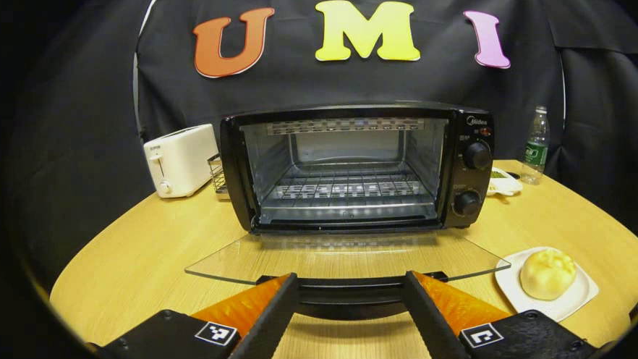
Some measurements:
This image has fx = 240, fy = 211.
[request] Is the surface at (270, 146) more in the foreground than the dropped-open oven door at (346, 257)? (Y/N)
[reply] N
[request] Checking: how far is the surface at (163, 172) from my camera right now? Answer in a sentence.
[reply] The surface at (163, 172) sits about 43.0 cm away.
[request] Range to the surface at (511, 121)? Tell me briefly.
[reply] Maybe 57.2 cm.
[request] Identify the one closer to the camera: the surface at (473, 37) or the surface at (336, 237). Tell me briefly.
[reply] Going with the surface at (336, 237).
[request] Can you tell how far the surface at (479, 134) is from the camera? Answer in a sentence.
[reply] I'd say 20.2 cm.
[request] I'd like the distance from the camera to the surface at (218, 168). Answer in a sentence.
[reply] The camera is 46.5 cm from the surface at (218, 168).
